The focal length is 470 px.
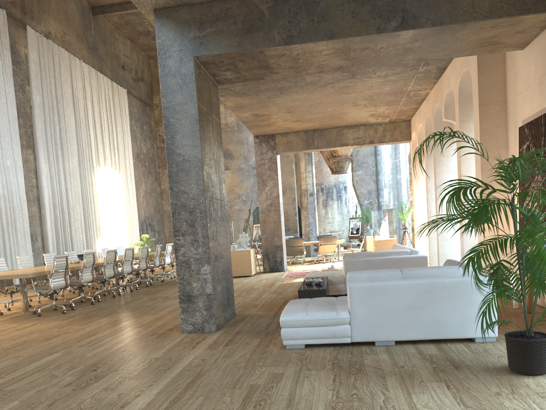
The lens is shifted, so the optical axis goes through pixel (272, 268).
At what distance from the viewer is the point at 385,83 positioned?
29.7ft

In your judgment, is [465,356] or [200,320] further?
[200,320]

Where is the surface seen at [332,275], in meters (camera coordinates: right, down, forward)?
(1.01, 0.11, 7.93)

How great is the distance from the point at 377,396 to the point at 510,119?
5.20 meters

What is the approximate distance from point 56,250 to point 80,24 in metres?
9.95

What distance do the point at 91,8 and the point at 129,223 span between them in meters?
9.60

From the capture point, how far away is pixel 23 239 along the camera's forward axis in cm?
1508

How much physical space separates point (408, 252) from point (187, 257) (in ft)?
12.6

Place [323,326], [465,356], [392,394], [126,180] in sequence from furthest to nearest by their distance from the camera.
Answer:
[126,180], [323,326], [465,356], [392,394]

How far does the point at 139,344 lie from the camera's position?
536cm

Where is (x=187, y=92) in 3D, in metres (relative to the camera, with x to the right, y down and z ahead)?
(-1.00, -2.07, 5.52)

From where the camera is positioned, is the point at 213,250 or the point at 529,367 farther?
the point at 213,250

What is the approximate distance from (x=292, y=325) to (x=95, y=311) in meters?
4.85

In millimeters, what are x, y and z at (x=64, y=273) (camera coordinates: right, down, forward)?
(-3756, 83, 8453)

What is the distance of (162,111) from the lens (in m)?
5.58

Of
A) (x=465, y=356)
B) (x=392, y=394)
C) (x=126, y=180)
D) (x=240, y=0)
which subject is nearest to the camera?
(x=392, y=394)

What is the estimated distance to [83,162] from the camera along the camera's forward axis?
18.9 metres

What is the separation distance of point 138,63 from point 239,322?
23.6 m

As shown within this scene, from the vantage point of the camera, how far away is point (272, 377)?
3.80 metres

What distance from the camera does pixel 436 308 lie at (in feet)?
14.5

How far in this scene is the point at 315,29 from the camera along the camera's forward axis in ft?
17.3

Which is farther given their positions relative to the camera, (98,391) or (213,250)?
(213,250)

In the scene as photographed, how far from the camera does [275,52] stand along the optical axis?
5495mm
